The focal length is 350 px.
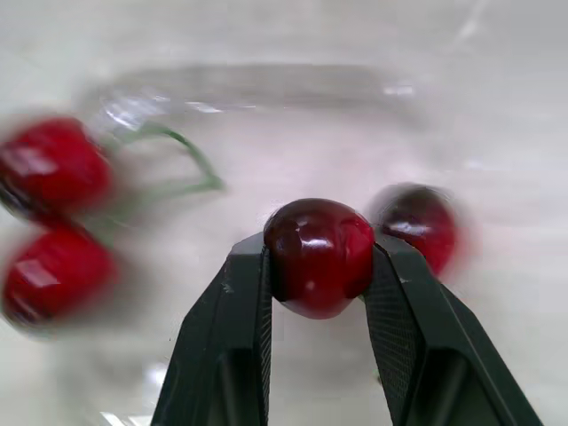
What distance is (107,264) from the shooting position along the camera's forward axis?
104 mm

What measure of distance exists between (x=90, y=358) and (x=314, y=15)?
0.479 feet

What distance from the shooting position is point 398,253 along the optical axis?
7.6cm

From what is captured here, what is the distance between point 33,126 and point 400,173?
118 millimetres

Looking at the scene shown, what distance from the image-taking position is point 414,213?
0.110 metres

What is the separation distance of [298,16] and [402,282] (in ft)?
0.348

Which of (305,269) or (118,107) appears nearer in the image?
(305,269)

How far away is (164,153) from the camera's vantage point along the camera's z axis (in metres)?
0.120

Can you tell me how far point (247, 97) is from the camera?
125mm

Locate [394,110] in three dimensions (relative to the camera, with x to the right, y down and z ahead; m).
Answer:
(0.041, -0.039, 0.130)

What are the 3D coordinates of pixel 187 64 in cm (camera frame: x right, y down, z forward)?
(-3.5, -5.3, 12.3)

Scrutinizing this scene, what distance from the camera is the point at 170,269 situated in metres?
0.121

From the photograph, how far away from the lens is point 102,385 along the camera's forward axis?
119 mm

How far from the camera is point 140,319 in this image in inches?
4.70

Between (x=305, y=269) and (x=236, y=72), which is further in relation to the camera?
(x=236, y=72)

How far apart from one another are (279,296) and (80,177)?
6.6cm

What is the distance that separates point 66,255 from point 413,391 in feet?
0.304

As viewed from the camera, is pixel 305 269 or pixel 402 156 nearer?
pixel 305 269

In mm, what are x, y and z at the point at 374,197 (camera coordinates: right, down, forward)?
(33, -6, 127)

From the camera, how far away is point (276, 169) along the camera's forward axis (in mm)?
126

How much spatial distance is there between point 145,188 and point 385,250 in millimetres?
83
